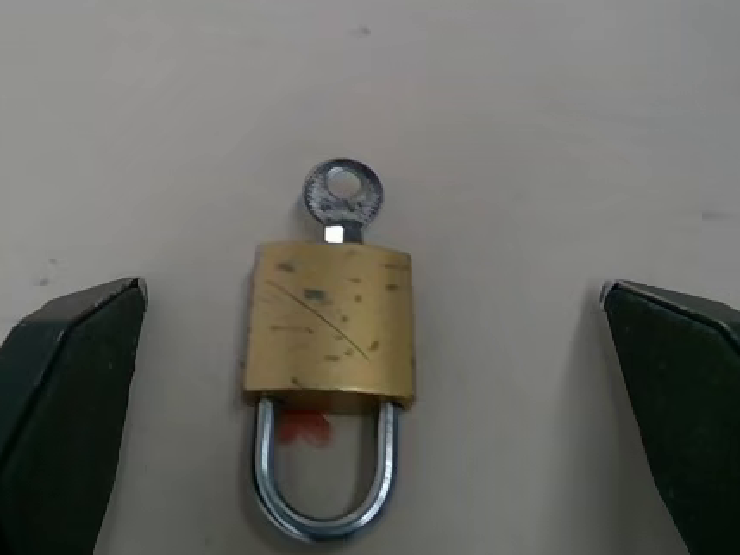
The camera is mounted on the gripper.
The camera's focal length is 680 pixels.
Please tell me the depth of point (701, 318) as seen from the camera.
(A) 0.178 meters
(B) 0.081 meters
B

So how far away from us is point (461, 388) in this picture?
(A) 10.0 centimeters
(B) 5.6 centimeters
A

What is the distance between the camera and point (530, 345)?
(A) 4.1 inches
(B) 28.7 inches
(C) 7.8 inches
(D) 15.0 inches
A

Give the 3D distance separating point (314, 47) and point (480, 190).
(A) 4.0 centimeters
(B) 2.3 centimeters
A

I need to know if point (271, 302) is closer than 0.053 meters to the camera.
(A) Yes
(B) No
B

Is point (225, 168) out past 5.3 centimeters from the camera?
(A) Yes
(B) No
A

